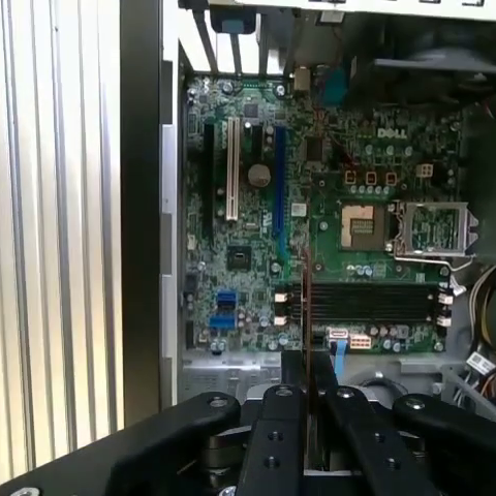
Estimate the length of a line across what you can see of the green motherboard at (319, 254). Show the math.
Real size ~ 20.9 cm
Edge pixels: (316, 343), (324, 107)
Apparent size = sqrt((324 - 316)**2 + (343 - 107)**2) = 236 px
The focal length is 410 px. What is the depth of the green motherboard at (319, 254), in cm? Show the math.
Distance from the camera = focal length * real size / apparent size = 410 * 20.9 / 236 = 36.3 cm
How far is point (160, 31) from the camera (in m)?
0.196
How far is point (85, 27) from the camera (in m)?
0.347
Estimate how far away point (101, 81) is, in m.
0.353
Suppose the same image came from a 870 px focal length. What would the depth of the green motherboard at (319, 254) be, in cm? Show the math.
Distance from the camera = focal length * real size / apparent size = 870 * 20.9 / 236 = 77.0 cm
